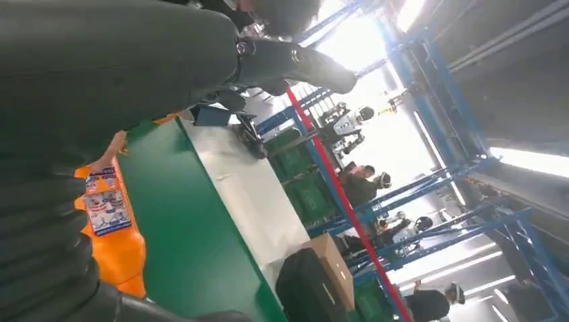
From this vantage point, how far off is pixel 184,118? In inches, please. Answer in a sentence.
In this image, the depth of pixel 184,118 is roughly 31.0 in.
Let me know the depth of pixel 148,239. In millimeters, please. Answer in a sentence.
From where the picture was taken, pixel 148,239 is about 471 mm away.
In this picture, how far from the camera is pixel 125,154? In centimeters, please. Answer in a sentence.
The camera is separated from pixel 125,154 by 51.3 cm.
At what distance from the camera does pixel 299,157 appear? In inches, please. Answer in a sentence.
The depth of pixel 299,157 is 93.5 in.
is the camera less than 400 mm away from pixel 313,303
no
